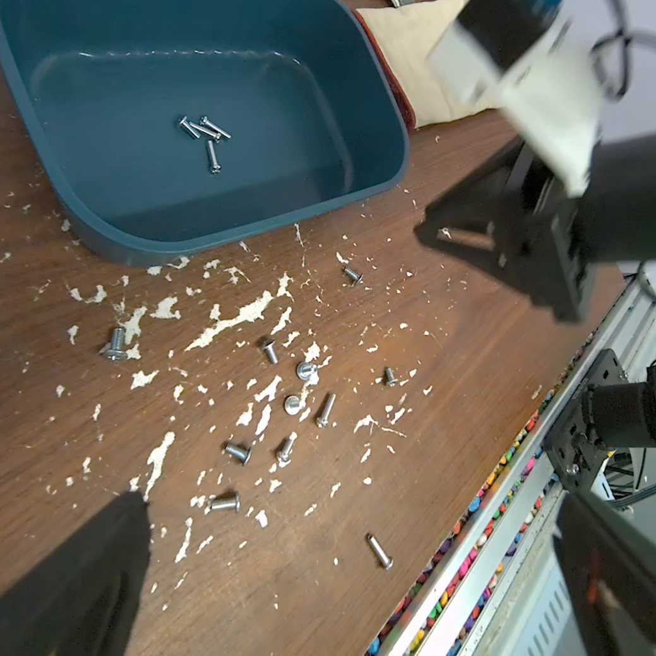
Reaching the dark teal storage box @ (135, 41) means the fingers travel 144 millimetres left, 89 millimetres up and 260 millimetres forward.
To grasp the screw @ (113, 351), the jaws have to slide left.
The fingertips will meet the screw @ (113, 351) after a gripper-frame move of 130 millimetres left, 55 millimetres down and 129 millimetres forward.
